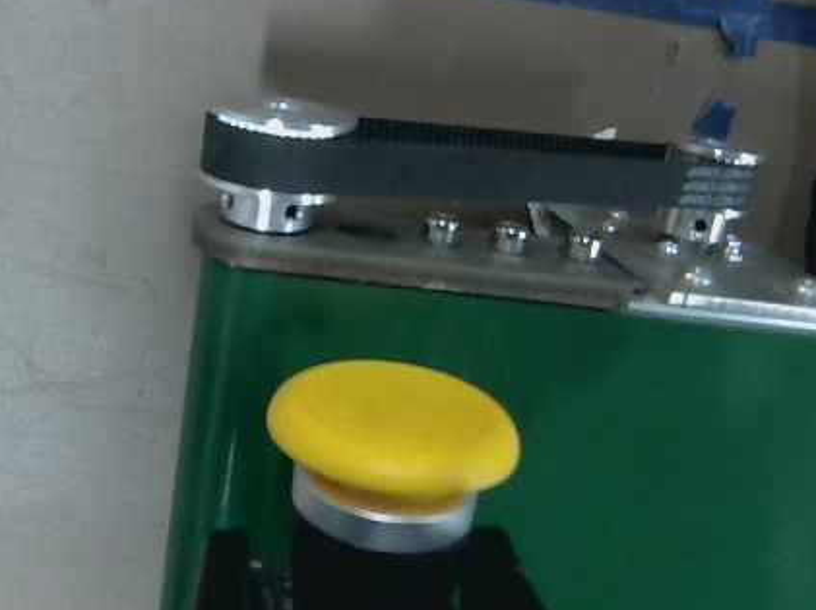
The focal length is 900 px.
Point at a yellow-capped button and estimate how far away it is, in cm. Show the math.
Pixel: (400, 436)
Endpoints: (272, 435), (516, 435)
Apparent size = 516 - 272 = 244 px
True size ≈ 3.9 cm
Distance = focal length · true size / apparent size = 900 · 3.9 / 244 = 14.4 cm
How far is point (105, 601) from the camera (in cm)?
27.5
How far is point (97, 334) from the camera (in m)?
0.244
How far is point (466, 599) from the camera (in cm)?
14.1
